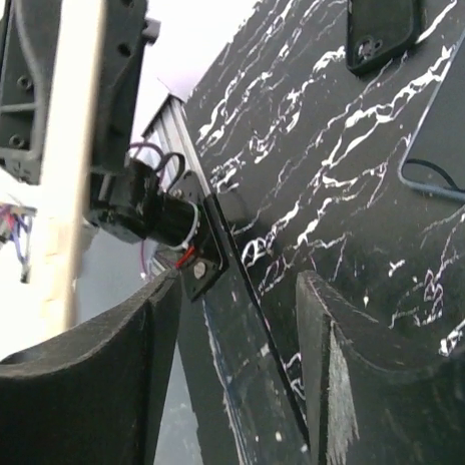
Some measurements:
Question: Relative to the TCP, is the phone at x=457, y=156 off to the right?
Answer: Yes

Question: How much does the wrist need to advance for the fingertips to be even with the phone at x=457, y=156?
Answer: ~153 mm

